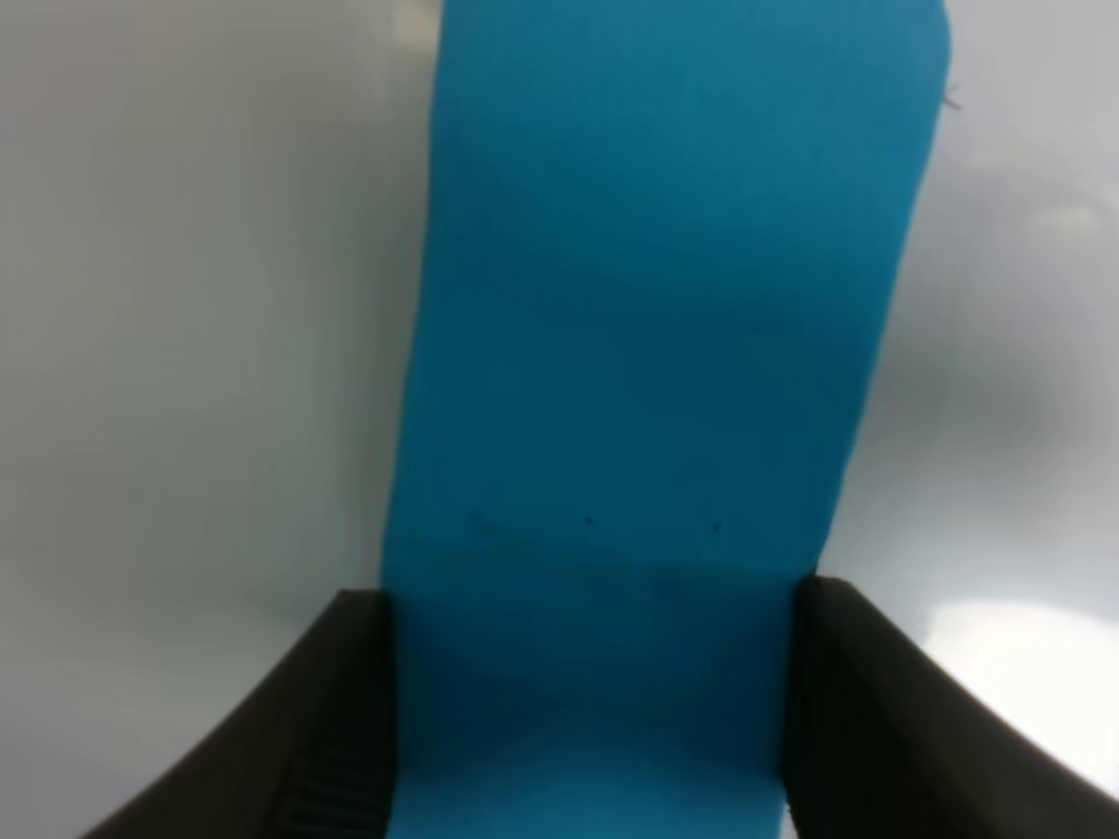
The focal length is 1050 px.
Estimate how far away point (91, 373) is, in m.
0.122
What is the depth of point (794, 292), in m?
0.110
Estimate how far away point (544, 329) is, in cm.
11.0
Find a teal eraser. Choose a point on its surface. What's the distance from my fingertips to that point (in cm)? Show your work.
Where the fingertips would meet: pixel (596, 696), depth ~ 12.0 cm
Teal eraser: pixel (665, 315), depth ~ 11.0 cm
Ahead = object depth - fingertip depth = 11.0 - 12.0 = -1.0 cm
Right of the fingertips ~ 0.7 cm
Down from the fingertips ~ -4.2 cm
Distance = sqrt(ahead**2 + right**2 + down**2) = sqrt((-1.0)**2 + 0.7**2 + (-4.2)**2) = 4.4 cm
